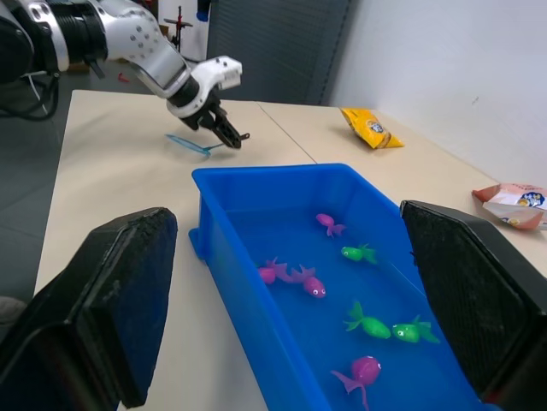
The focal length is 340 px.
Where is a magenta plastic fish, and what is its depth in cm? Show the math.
Location: (365, 368)
Endpoints: (347, 392), (380, 366)
Size in pixels = √((380 - 347)² + (392 - 366)²) = 42 px
True size ≈ 3.0 cm
Distance = focal length · true size / size in pixels = 340 · 3.0 / 42 = 24.3 cm
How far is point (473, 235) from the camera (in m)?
0.069
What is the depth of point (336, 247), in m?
0.360
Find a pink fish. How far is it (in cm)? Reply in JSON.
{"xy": [323, 218], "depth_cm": 38.3}
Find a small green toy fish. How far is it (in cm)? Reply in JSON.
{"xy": [373, 325], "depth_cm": 26.8}
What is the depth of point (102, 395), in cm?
6.2
